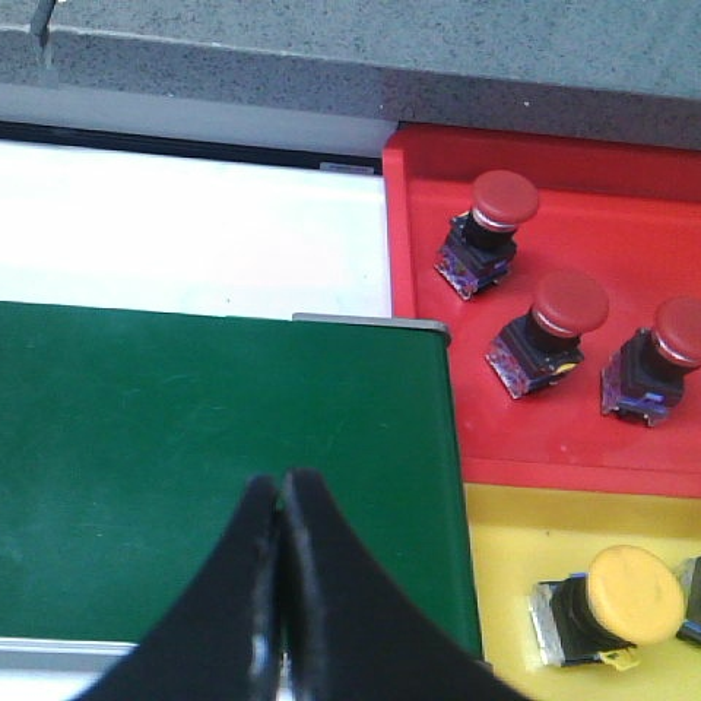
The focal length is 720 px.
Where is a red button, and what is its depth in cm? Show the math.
Location: (570, 303)
Edge pixels: (533, 303), (608, 303)
Size in pixels = 608 - 533 = 75 px
Real size ≈ 3.6 cm
Distance = focal length · real size / size in pixels = 720 · 3.6 / 75 = 34.6 cm
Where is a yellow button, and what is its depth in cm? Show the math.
Location: (636, 595)
Edge pixels: (603, 627), (665, 565)
Size in pixels = √((665 - 603)² + (627 - 565)²) = 88 px
Real size ≈ 3.7 cm
Distance = focal length · real size / size in pixels = 720 · 3.7 / 88 = 30.3 cm
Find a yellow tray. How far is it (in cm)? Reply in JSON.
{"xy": [532, 533], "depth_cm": 37.1}
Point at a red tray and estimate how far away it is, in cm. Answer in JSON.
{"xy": [652, 219], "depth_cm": 50.0}
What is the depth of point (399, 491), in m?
0.308
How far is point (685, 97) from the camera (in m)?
0.429
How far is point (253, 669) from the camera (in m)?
0.064
